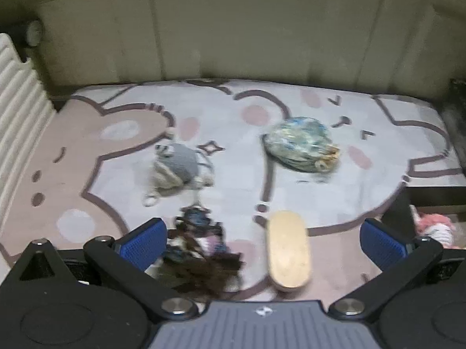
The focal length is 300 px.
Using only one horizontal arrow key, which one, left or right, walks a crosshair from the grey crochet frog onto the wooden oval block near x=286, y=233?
right
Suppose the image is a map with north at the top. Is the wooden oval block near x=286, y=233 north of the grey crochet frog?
no
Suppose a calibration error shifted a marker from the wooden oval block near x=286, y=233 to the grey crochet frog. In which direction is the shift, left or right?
left
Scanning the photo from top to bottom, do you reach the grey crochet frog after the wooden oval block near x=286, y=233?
no
